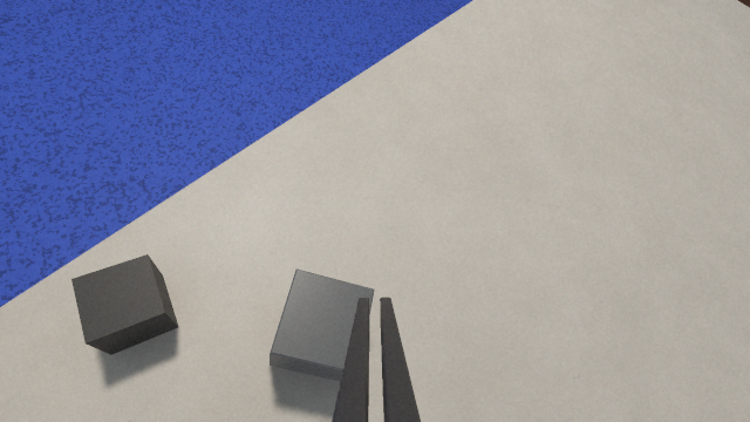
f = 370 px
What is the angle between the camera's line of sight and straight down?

33°.

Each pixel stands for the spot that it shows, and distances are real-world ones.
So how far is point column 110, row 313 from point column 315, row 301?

112 millimetres.

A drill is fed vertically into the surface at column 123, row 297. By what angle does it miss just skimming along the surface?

90°.

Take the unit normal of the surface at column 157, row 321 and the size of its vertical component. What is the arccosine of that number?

89°.

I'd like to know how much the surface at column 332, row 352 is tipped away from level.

0°.

